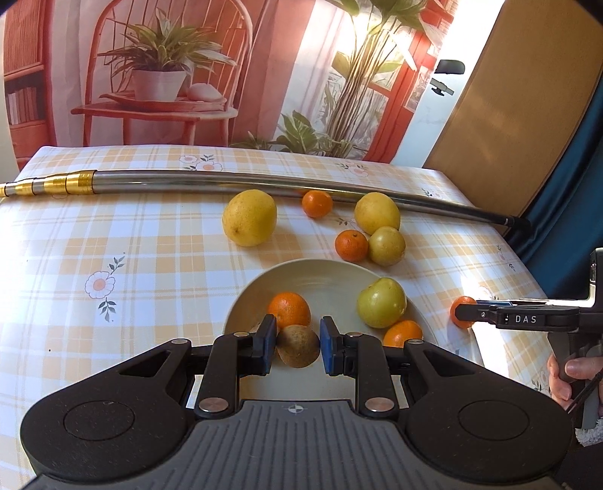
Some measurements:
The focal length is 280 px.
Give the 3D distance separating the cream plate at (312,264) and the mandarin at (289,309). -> Roughly 65 mm
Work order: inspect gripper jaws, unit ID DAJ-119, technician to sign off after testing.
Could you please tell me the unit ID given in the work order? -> DAJ-119
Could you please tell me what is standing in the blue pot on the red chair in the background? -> A plant, but the pot is white.
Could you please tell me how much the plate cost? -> I'm sorry, but the plate's price can't be told from this photo.
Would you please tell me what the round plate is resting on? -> The plate is on a checked cloth with a flower pattern.
